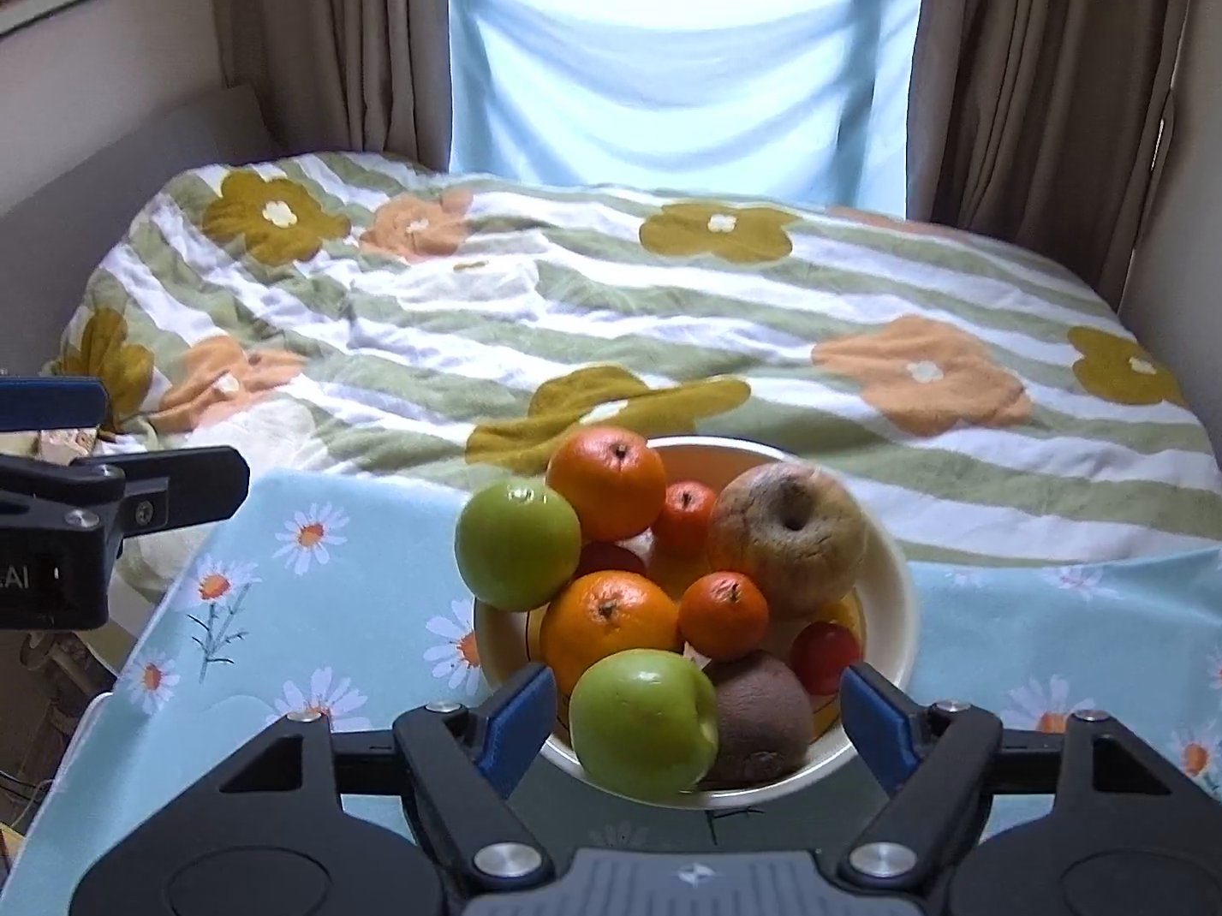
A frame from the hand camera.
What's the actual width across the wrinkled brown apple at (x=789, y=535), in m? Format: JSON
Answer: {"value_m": 0.072}
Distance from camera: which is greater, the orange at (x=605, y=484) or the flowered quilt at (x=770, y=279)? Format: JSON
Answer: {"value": "flowered quilt"}
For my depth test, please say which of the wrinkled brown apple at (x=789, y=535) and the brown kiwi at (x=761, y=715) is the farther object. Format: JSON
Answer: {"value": "wrinkled brown apple"}
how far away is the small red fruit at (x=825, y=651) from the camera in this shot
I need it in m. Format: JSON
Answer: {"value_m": 0.268}
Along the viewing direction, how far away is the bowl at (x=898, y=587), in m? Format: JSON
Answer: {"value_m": 0.286}
